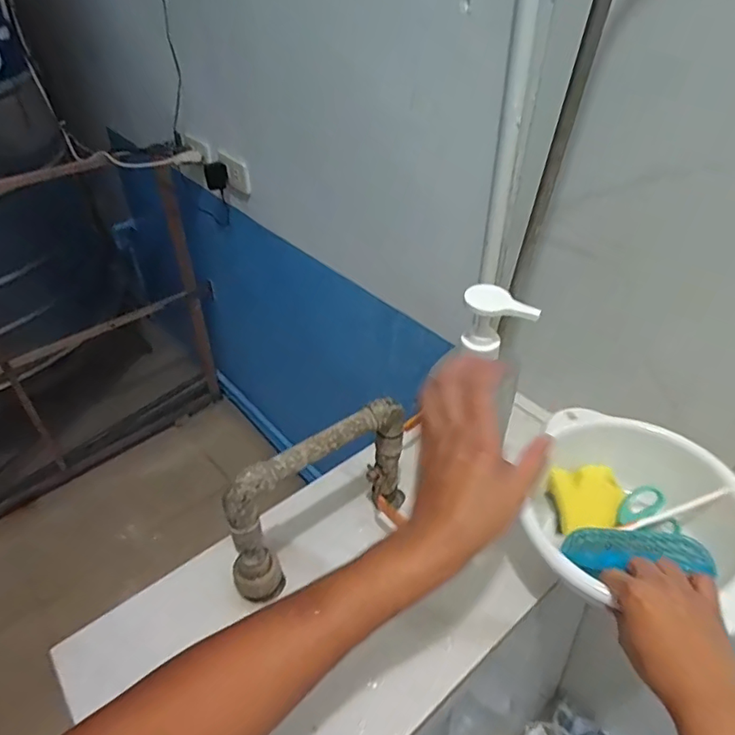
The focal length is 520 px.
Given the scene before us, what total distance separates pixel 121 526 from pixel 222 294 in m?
0.75

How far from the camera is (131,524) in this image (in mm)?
1521

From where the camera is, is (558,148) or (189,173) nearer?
(558,148)

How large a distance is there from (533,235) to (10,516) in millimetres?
1616

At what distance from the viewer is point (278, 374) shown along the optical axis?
6.023ft

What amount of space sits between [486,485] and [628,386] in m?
0.38

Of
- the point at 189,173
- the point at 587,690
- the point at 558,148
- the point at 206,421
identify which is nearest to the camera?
the point at 558,148

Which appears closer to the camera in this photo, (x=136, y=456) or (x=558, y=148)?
(x=558, y=148)

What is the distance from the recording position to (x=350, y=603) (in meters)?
0.32

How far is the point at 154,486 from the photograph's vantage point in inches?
62.07

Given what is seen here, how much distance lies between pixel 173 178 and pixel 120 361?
2.170ft

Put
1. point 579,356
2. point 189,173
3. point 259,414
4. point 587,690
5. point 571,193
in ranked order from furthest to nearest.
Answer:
point 259,414
point 189,173
point 587,690
point 579,356
point 571,193

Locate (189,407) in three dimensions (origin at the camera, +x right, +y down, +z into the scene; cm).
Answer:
(-61.7, 13.8, 180.5)

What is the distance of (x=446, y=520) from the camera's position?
334 mm

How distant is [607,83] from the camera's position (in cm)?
49.0

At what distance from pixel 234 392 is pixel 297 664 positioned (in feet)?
5.41

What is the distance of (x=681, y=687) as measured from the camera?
0.33 m

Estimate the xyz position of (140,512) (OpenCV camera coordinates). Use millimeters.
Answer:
(-675, 431, 1543)

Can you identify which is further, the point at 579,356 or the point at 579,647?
the point at 579,647

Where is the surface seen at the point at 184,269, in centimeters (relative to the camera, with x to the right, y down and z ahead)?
(-54.5, -29.2, 154.1)

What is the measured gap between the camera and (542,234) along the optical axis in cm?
60.8

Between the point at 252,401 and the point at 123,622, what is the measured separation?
140.4cm

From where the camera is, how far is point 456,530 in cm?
33.5
